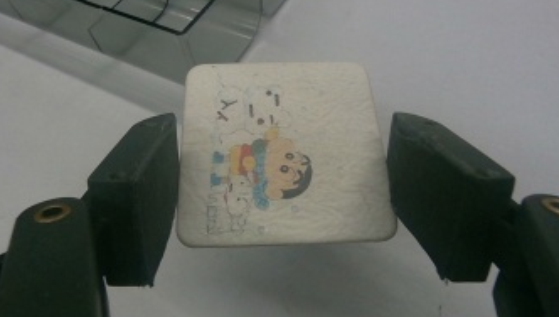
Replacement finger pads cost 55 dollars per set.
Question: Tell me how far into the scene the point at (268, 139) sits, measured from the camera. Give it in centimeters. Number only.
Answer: 9.7

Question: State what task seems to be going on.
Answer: Gripping a flat square item

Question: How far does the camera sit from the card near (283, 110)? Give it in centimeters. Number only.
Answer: 10.1

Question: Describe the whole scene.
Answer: Two dark gripper fingers are on either side of a pale, rounded square with a cartoon picture printed on it. Below is a plain whitish surface, and part of a clear container with dark lines shows at the top left.

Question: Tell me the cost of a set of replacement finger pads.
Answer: A set of replacement finger pads costs 55 dollars.

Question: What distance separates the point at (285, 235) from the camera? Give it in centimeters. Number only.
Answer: 8.9

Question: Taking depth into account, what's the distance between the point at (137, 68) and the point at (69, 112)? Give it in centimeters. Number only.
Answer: 4.1

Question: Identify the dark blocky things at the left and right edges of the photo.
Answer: They are the fingers of a gripper.

